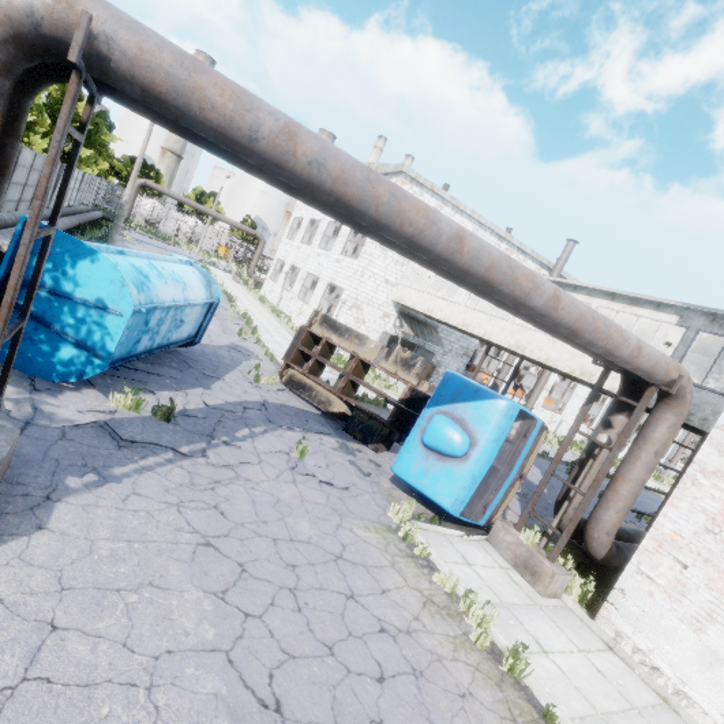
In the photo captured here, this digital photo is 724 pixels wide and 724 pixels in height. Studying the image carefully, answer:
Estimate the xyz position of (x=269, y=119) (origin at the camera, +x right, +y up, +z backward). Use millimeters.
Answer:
(-912, 2365, -4249)

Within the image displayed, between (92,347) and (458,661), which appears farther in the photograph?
(92,347)

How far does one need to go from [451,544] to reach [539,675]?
302 centimetres

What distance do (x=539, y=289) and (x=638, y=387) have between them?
512 centimetres

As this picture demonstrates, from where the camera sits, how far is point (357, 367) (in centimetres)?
1385

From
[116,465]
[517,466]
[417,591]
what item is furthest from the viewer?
[517,466]

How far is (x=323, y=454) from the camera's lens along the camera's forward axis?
36.1ft

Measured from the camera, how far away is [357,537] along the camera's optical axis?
314 inches

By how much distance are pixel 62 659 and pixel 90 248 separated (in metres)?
6.66

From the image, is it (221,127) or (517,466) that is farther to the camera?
(517,466)

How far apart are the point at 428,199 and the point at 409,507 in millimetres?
20516

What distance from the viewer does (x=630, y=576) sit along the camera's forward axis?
8.55 meters

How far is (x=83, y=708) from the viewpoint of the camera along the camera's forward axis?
352 cm

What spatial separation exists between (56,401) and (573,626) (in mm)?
10564

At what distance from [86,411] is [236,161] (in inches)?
222

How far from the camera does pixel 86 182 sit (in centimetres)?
4328

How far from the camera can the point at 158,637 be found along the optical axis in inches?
173

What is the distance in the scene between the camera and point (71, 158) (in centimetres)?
459

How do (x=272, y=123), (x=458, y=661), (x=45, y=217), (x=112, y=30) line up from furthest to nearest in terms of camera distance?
(x=45, y=217)
(x=458, y=661)
(x=272, y=123)
(x=112, y=30)

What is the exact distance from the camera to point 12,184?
21786 millimetres

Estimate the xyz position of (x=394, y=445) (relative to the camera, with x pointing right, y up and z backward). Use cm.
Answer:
(106, -276, -1448)

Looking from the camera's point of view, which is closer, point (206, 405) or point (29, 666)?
point (29, 666)

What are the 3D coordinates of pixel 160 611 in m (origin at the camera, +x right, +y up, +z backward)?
(-2.23, -2.75, -4.69)
